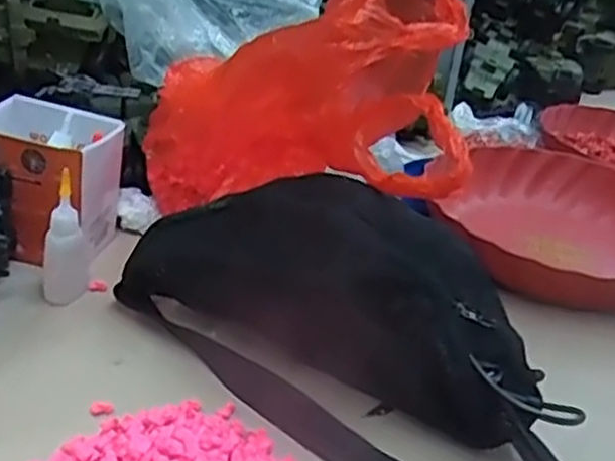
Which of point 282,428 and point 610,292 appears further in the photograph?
point 610,292

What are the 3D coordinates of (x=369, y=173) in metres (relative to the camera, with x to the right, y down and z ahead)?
(0.041, -0.037, 0.495)

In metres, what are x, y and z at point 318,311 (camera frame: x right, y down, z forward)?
(0.006, 0.048, 0.452)

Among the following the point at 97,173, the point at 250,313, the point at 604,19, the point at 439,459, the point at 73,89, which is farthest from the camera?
the point at 604,19

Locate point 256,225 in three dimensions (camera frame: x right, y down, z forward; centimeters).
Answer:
(-3.1, -0.3, 45.6)

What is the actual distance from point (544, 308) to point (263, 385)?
252mm

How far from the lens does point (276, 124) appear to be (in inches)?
22.12

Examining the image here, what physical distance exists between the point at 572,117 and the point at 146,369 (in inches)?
26.82

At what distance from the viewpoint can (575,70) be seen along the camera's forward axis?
3.622 feet

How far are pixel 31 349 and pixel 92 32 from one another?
1.010ft

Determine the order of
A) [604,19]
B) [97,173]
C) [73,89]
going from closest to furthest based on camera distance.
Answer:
[97,173] < [73,89] < [604,19]

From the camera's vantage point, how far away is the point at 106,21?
700 millimetres

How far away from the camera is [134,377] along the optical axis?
46.7cm

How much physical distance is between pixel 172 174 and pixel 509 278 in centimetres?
27.9

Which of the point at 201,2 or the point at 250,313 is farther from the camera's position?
the point at 201,2

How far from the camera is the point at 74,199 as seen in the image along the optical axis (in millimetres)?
508

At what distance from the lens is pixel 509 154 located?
2.495ft

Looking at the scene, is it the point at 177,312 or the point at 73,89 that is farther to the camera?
the point at 73,89

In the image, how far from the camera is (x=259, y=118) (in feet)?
1.844

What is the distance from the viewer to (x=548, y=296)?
0.586 m

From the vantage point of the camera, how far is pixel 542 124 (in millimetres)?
934

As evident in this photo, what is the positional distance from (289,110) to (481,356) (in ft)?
0.730

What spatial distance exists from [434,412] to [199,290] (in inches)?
6.72
